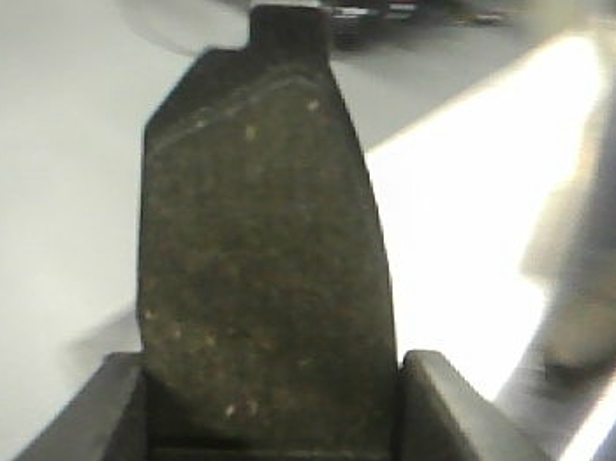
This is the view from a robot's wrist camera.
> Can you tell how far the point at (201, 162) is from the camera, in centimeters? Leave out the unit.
11.5
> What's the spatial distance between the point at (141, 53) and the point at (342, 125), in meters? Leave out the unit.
2.304
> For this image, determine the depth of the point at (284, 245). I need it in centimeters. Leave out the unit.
11.6
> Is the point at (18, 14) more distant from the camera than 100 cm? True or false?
true
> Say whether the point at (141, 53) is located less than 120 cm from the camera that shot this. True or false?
false
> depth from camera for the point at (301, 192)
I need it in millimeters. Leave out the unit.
115
